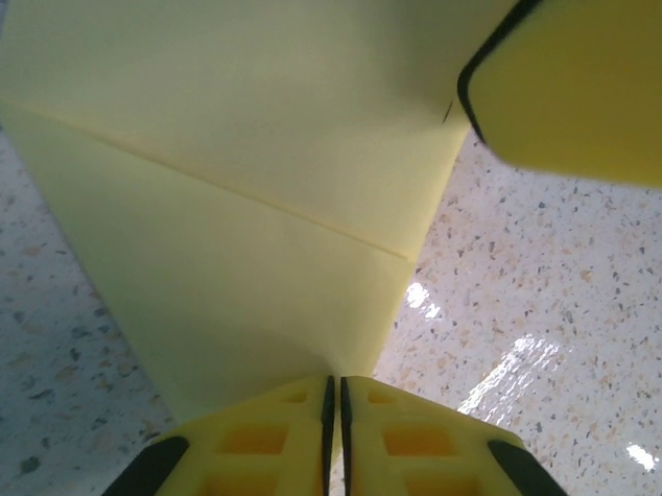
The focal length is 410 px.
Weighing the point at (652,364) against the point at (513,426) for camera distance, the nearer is the point at (513,426).
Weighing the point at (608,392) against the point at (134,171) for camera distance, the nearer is the point at (134,171).
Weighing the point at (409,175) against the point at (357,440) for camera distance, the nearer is the point at (357,440).
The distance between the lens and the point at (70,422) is 9.2 centimeters.
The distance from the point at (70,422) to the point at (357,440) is 7.0 centimeters.
